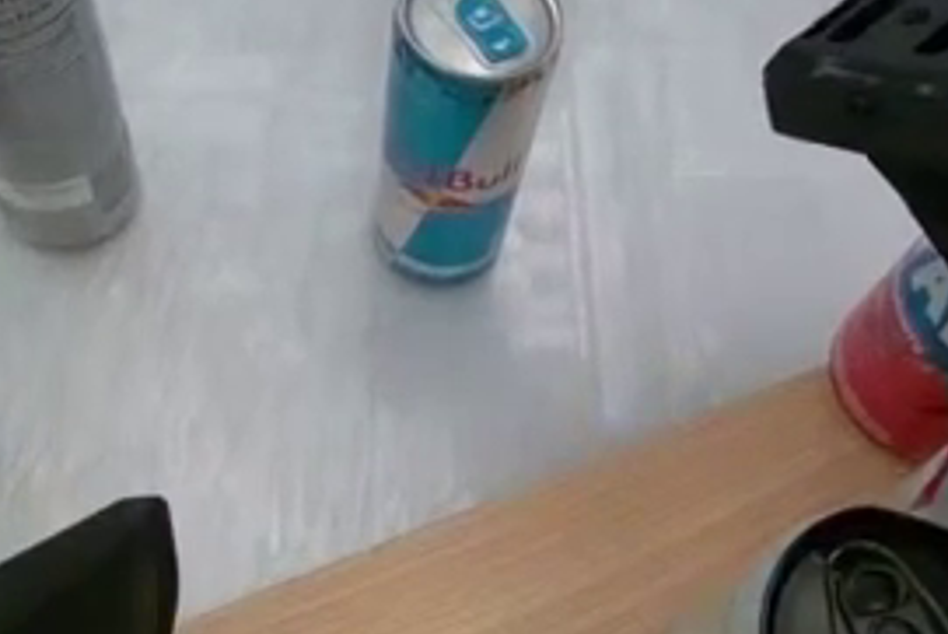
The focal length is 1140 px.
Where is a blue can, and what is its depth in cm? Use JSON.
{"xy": [474, 113], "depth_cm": 35.2}
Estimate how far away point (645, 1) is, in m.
0.539
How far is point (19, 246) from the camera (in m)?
0.444
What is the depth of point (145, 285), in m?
0.444
